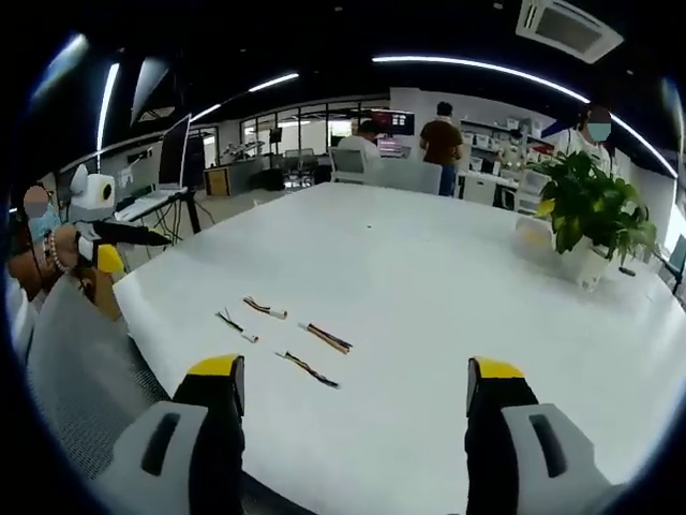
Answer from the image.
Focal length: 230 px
Find out if the spot at pixel 415,178 is farther than 7 feet from the camera
Yes or no?
no
Report the depth value at the spot at pixel 506,163. (in feet) Round it. Spell it out.
ten feet
Need the farther of the spot at pixel 450,131 and the spot at pixel 491,231 from the camera.
the spot at pixel 450,131
